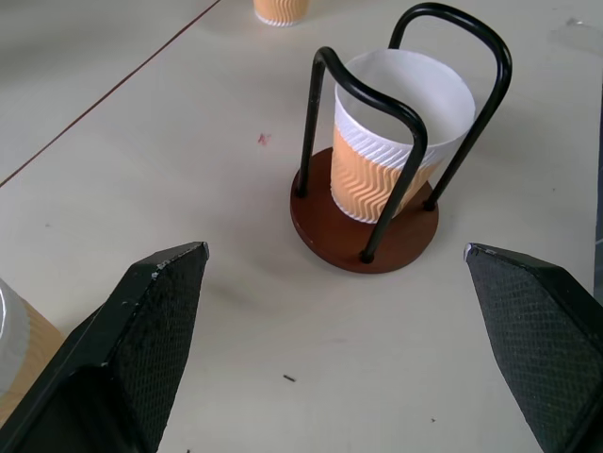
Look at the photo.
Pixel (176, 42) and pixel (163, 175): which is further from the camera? pixel (176, 42)
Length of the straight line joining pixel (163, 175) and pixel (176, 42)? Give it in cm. 15.1
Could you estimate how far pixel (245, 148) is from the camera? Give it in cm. 27.8
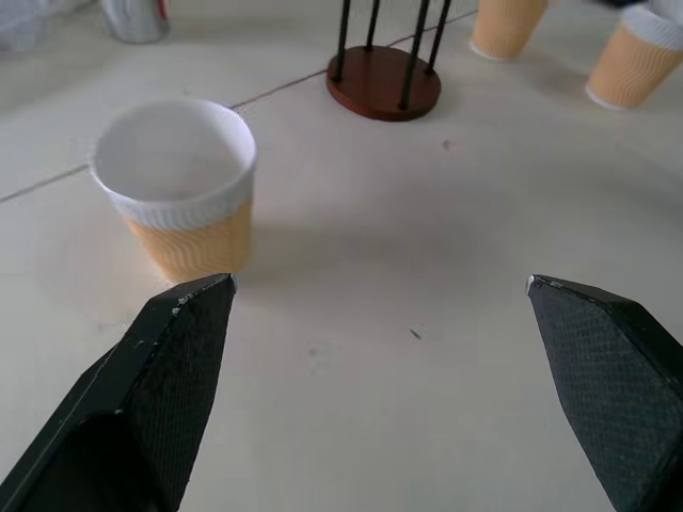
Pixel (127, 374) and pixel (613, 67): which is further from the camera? pixel (613, 67)
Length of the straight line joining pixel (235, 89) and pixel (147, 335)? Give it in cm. 32.2
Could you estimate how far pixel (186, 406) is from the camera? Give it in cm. 7.2
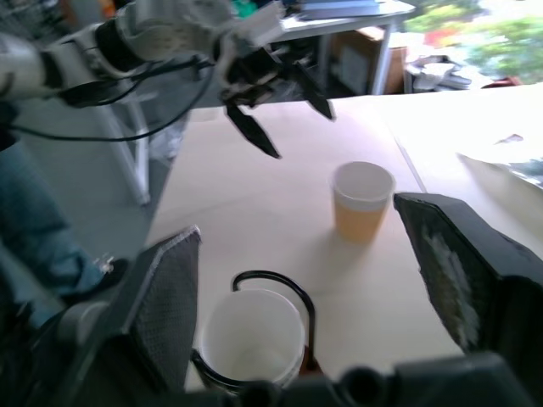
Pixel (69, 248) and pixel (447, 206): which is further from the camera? pixel (69, 248)
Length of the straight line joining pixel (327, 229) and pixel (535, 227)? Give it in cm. 26.6
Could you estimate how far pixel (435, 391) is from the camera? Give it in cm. 4.6
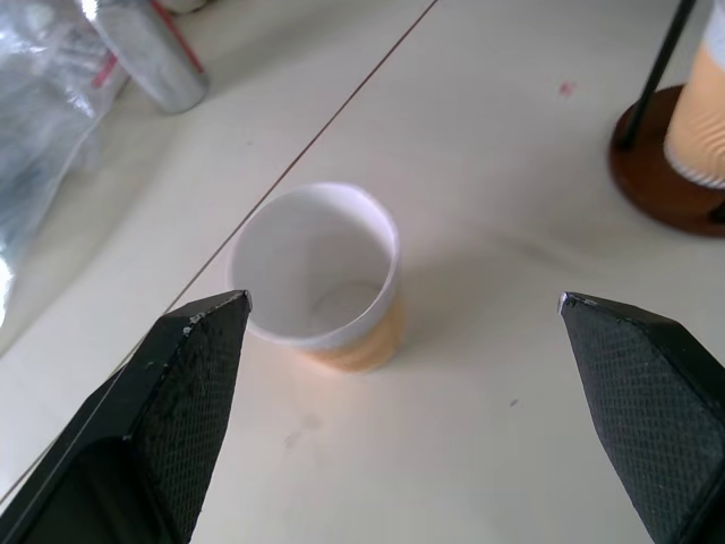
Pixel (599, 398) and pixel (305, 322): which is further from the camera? pixel (305, 322)
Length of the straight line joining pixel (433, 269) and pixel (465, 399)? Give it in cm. 7.3
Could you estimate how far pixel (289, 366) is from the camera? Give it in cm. 24.6
